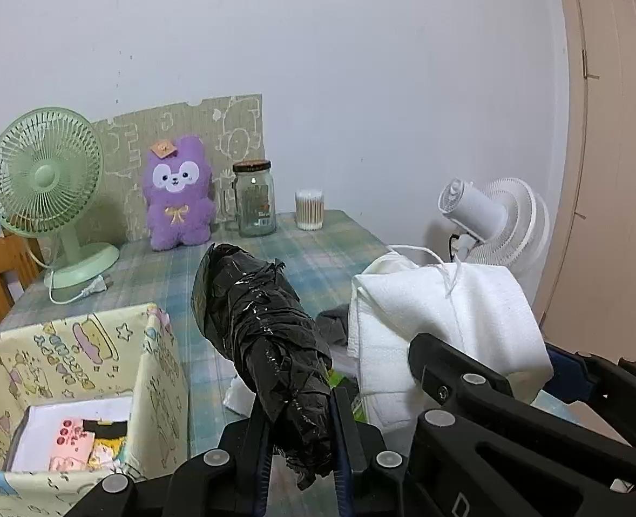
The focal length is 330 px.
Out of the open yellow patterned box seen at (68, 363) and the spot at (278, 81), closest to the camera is the open yellow patterned box seen at (68, 363).
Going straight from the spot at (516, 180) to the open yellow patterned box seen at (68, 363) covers 91.5 cm.
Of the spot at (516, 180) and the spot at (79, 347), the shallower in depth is the spot at (79, 347).
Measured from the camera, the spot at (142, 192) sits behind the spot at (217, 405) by 36.9 cm.
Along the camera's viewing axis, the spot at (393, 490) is 6.0 cm out.
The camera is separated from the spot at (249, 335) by 10.2 cm.
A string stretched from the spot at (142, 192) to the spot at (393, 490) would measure 71.7 cm.
